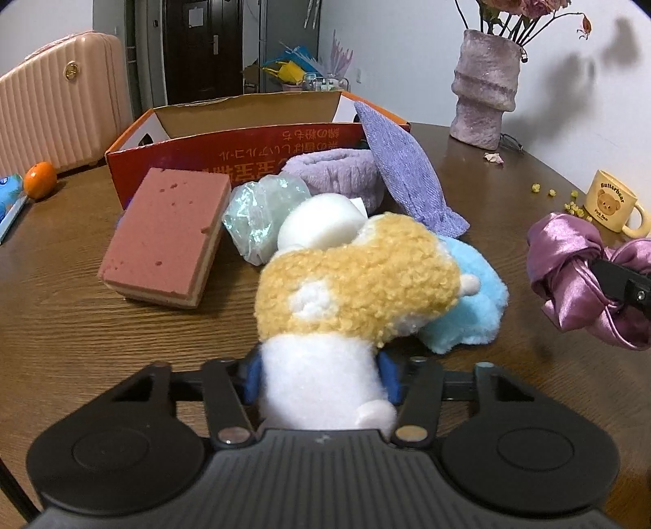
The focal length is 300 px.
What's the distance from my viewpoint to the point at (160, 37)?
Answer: In camera coordinates, the point at (160, 37) has a depth of 288.1 centimetres.
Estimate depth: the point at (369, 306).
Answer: The point at (369, 306) lies at roughly 12.0 centimetres from the camera.
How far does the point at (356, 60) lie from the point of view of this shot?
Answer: The z-distance from the camera to the point at (356, 60) is 155.3 centimetres.
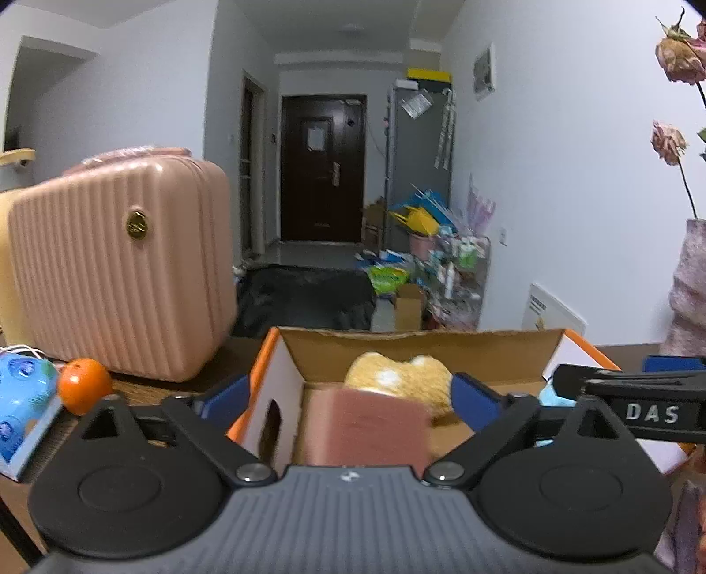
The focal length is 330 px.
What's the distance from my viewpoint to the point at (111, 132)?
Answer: In camera coordinates, the point at (111, 132) has a depth of 206.3 centimetres.
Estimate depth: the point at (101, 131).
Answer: The point at (101, 131) lies at roughly 205.3 centimetres from the camera.
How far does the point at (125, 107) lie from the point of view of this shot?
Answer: The z-distance from the camera to the point at (125, 107) is 199.1 centimetres.
